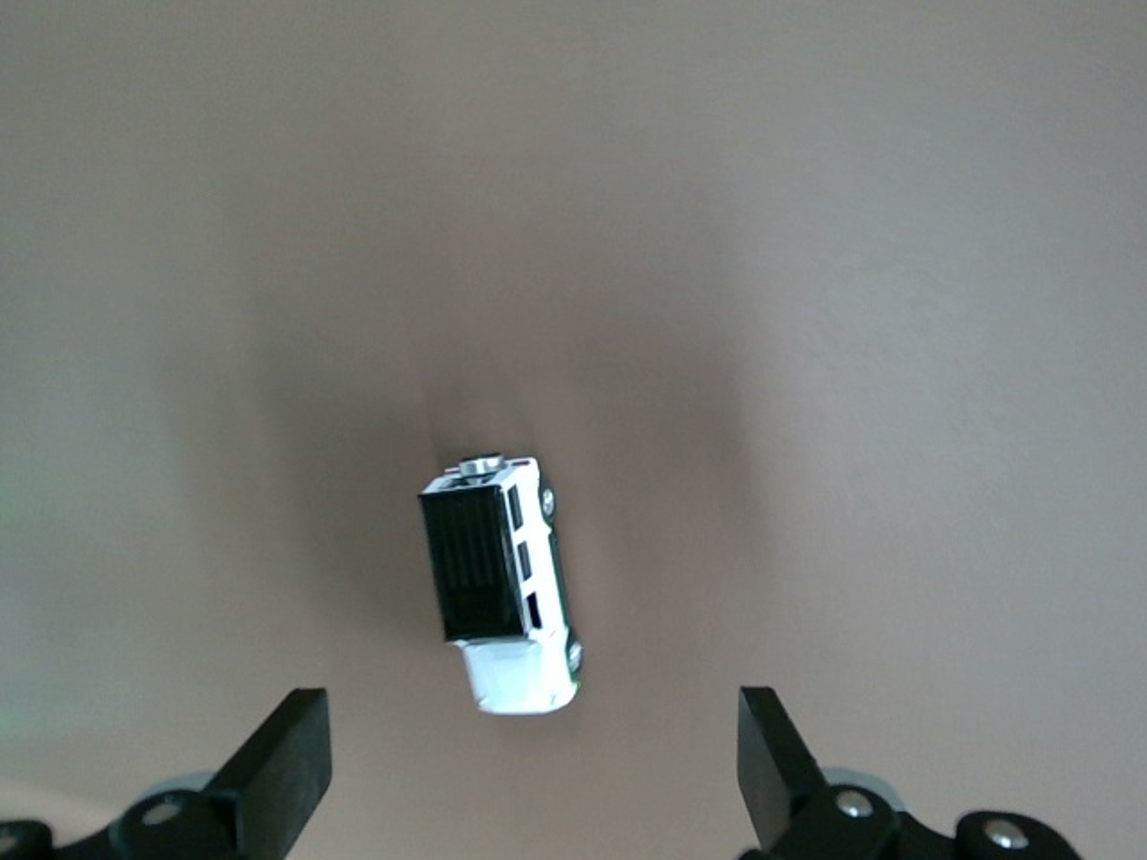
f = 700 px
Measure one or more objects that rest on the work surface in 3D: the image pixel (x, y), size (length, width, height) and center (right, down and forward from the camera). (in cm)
white toy car: [488, 520]; [12.6, 5.0, 4.9]; [-3.2, 7.5, 33.6] cm

